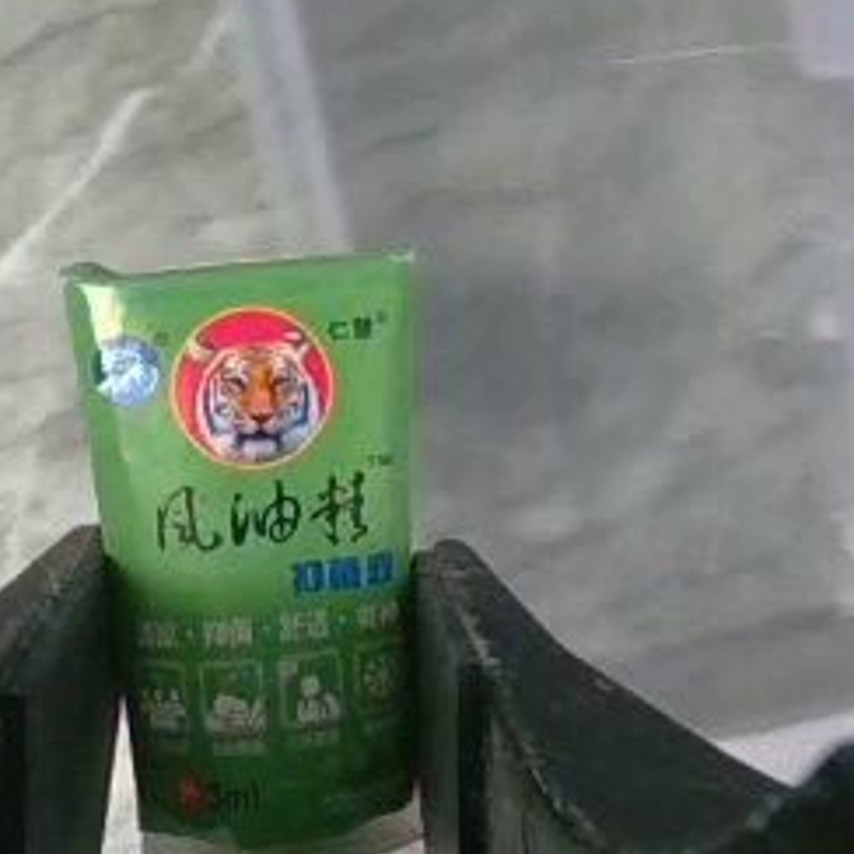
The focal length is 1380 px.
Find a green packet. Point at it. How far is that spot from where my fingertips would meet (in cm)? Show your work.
Where the fingertips would meet: at (295, 552), depth: about 14.9 cm
Green packet: at (246, 390), depth: about 13.1 cm
Ahead = object depth - fingertip depth = 13.1 - 14.9 = -1.8 cm
Right of the fingertips: about -0.4 cm
Down from the fingertips: about -1.7 cm
Distance = sqrt(ahead^2 + right^2 + down^2) = sqrt((-1.8)^2 + (-0.4)^2 + (-1.7)^2) = 2.5 cm
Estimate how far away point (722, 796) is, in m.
0.077
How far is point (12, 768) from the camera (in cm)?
9.6
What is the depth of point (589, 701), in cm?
9.6
